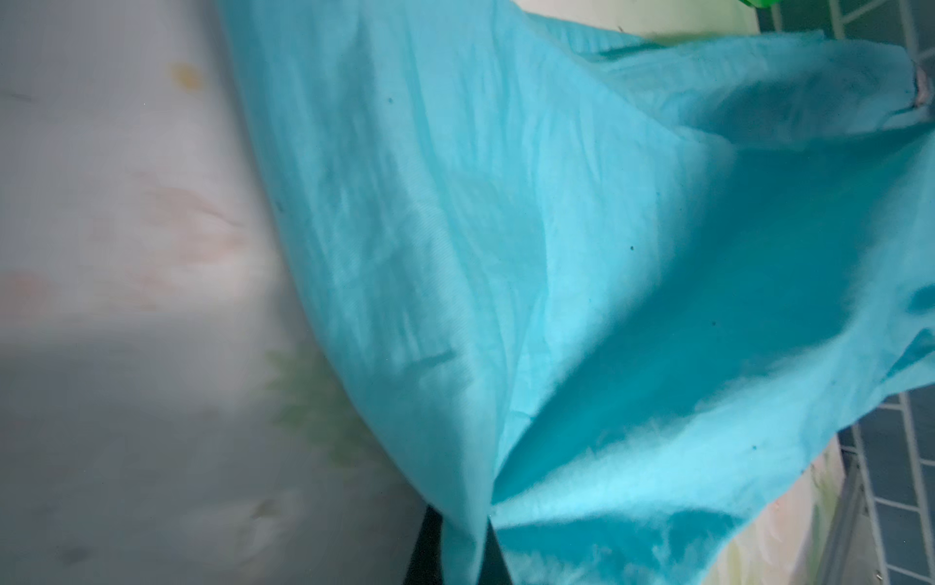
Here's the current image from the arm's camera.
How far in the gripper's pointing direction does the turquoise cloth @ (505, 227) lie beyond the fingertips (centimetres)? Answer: approximately 3.7 centimetres
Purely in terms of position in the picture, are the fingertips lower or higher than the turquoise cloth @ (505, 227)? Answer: lower
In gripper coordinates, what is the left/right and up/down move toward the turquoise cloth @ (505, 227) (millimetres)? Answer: right by 14 millimetres, then up by 63 millimetres
